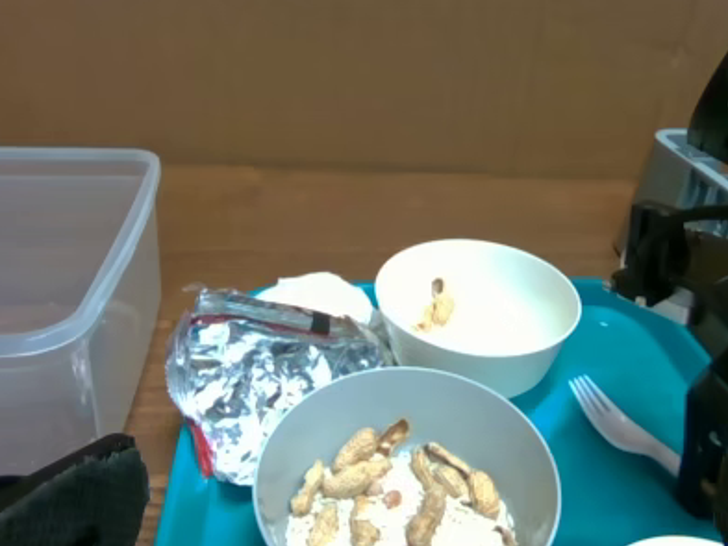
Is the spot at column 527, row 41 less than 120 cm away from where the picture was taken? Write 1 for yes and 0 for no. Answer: 1
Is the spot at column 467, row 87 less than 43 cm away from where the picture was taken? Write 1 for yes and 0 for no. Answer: 0
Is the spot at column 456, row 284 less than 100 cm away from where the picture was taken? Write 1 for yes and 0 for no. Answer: 1
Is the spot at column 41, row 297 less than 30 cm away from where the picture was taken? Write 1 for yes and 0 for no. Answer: 0
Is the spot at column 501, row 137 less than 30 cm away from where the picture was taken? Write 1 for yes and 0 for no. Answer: 0
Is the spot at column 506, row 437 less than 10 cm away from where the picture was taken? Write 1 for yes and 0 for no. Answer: 0
